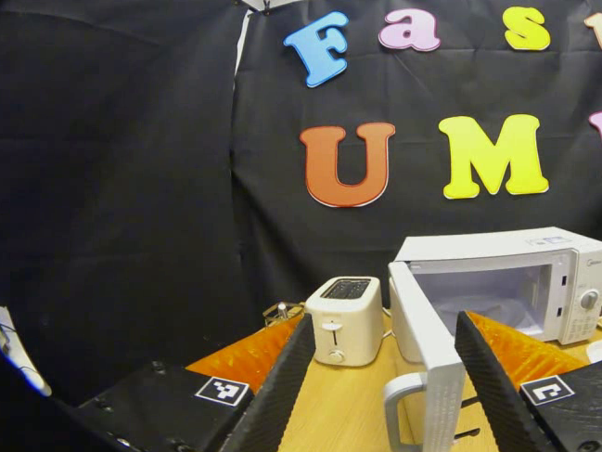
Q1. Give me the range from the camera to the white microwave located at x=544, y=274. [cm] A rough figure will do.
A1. About 40 cm.

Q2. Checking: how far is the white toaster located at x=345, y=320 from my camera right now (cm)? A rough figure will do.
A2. About 49 cm.

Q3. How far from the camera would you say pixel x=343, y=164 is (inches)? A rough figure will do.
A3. About 35 in.

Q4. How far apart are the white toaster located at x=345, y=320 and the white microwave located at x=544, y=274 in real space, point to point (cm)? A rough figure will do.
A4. About 38 cm.

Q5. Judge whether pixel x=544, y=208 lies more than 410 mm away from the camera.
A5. Yes.

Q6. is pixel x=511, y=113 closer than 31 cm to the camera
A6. No.

